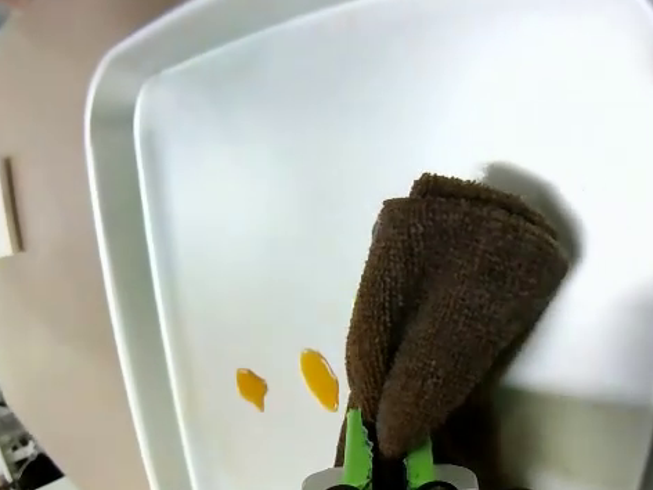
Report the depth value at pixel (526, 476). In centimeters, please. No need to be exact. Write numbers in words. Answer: Fifteen centimetres.
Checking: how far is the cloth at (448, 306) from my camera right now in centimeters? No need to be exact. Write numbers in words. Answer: Twelve centimetres.
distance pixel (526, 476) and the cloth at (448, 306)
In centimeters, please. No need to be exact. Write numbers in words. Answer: Eight centimetres.
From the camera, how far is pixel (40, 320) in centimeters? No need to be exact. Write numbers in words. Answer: Forty-eight centimetres.
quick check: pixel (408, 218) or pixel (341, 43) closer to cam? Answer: Pixel (408, 218).
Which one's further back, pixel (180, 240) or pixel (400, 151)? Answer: Pixel (180, 240).
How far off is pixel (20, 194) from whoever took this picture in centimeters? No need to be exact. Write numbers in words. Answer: Forty-five centimetres.
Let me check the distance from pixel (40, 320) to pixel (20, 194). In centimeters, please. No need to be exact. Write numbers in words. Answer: Fourteen centimetres.
